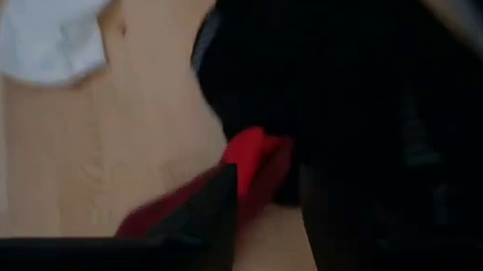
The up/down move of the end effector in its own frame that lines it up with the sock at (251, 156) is 2.9 centimeters down.
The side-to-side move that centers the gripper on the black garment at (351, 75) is 7.5 centimeters right.
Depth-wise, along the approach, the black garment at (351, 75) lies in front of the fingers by 13.5 centimeters.
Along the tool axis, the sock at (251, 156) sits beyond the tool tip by 7.4 centimeters.
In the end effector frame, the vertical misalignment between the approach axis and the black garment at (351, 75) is 0.9 centimeters up.
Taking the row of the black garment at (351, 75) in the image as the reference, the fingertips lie below it.
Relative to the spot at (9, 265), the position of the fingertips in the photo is higher.
